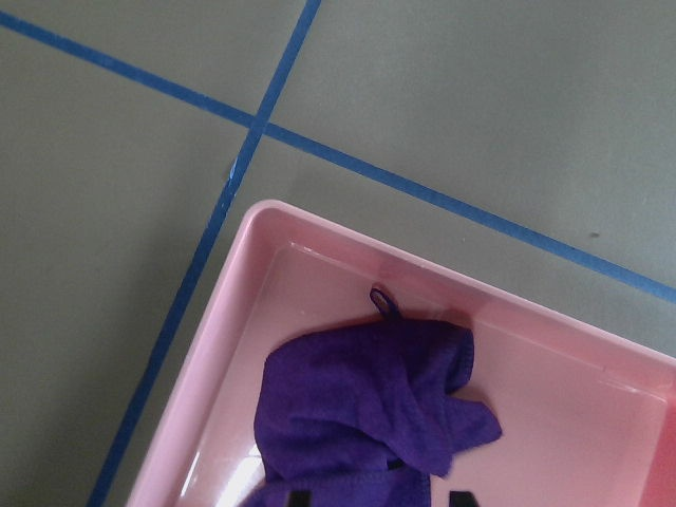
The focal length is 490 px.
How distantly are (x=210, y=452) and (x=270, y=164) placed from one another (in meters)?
0.205

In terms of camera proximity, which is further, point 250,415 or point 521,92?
point 521,92

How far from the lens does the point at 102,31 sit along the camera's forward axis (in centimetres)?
36.0

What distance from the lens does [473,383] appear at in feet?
1.129

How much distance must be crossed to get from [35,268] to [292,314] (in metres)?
0.182

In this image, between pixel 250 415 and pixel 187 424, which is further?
pixel 250 415

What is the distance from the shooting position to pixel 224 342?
1.002 feet

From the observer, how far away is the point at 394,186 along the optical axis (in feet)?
1.177

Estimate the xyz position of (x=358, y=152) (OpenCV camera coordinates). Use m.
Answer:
(0.014, -0.073, 0.360)

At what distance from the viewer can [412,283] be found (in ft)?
1.071

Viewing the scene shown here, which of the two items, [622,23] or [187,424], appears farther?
[622,23]

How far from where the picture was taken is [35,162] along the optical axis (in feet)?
1.142

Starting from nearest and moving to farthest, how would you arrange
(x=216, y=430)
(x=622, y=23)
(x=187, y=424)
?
(x=187, y=424)
(x=216, y=430)
(x=622, y=23)

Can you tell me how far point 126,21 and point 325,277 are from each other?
0.240 m

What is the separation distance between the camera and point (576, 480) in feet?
1.116

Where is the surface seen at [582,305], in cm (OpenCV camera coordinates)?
(17.8, 3.9, 35.6)

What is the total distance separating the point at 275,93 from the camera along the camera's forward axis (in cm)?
36.1

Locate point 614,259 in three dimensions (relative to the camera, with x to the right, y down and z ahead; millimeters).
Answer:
(203, 5, 361)

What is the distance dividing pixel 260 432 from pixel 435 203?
201 millimetres

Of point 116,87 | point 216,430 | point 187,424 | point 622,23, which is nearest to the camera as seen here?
point 187,424

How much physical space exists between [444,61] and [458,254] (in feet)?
0.480

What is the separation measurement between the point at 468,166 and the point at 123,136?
0.253 metres

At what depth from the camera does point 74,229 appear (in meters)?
0.345
